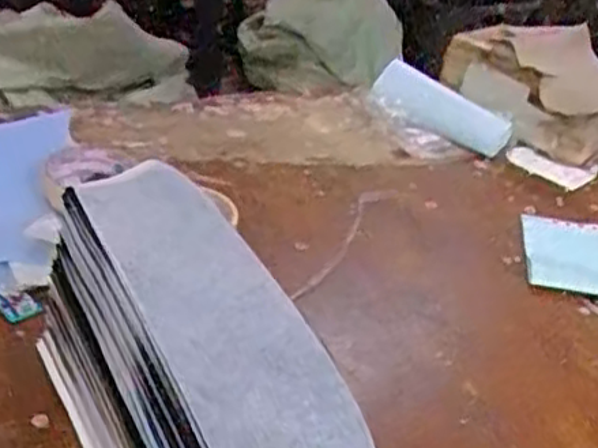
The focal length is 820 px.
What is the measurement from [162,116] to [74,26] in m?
1.201

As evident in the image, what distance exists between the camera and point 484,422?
558 millimetres

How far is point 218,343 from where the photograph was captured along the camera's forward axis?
0.395m

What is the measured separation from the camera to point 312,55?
247.5 cm

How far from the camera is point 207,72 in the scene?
9.556 ft

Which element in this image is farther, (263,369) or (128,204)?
(128,204)

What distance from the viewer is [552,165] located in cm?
88.9

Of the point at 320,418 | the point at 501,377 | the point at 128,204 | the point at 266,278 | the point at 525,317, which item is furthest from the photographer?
the point at 525,317

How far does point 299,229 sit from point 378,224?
7.5 centimetres

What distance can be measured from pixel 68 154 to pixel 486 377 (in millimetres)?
400

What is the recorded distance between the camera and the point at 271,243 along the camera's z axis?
0.692 m

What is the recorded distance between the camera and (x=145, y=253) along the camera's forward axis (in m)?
0.454

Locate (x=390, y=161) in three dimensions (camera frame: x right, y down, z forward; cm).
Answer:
(9.2, -6.3, 85.5)

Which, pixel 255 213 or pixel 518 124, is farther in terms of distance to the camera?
pixel 518 124

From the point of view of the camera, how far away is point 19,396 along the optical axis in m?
0.512

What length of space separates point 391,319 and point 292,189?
18.4cm

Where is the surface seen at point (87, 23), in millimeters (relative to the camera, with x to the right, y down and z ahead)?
(-495, -468, 1928)

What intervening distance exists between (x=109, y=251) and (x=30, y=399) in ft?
0.439

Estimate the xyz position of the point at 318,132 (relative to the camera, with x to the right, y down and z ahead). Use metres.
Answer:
(0.020, -0.098, 0.902)

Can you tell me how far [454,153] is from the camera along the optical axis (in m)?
0.882

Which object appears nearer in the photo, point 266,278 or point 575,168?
point 266,278

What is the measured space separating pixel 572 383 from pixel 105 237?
36.1 centimetres

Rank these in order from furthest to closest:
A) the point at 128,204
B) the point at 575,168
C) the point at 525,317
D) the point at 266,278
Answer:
the point at 575,168
the point at 525,317
the point at 128,204
the point at 266,278
